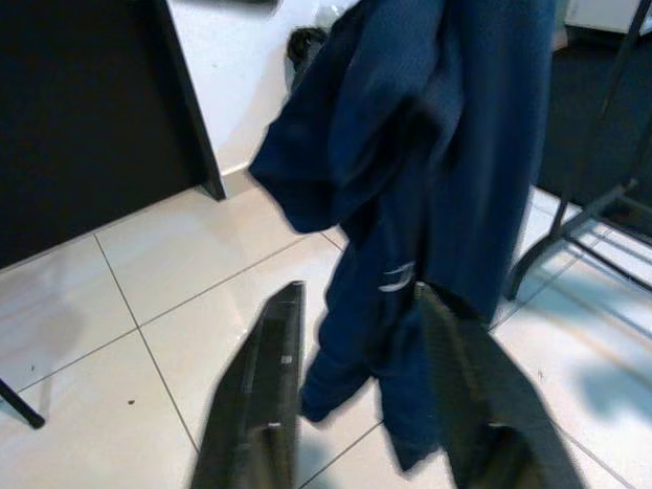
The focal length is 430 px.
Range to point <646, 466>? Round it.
Close to 72 centimeters.

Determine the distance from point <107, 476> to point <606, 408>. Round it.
The distance is about 94 centimeters.

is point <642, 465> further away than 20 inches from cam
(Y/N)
Y

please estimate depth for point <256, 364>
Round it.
Roughly 8 centimeters.

